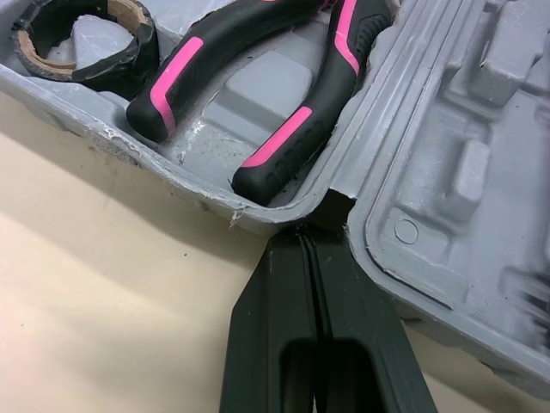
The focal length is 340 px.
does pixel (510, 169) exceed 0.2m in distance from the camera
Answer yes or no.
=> No.
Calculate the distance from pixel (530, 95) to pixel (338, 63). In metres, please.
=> 0.079m
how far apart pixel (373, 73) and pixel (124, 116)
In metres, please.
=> About 0.074m.
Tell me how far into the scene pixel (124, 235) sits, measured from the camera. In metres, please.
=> Depth: 0.100m.
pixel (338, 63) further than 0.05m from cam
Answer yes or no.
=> Yes.
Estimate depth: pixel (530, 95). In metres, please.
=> Looks like 0.123m.
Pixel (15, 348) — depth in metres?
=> It's about 0.085m away.
